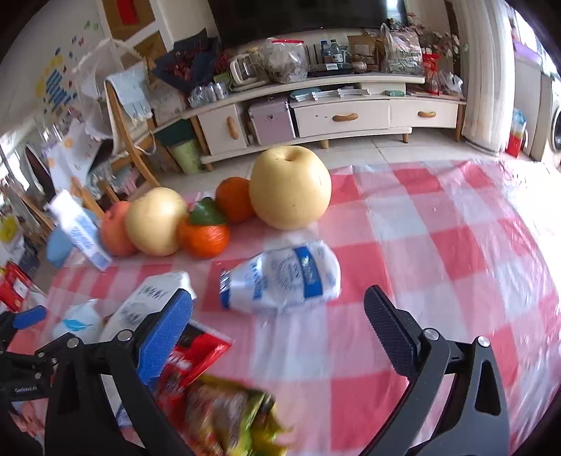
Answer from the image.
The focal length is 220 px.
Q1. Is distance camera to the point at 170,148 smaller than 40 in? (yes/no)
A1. No.

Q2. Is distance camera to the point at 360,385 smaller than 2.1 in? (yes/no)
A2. No.

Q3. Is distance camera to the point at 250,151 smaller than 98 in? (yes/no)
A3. Yes.

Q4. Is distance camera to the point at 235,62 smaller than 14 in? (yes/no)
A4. No.

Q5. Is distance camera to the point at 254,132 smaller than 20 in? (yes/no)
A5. No.

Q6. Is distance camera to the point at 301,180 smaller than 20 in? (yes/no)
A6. Yes.

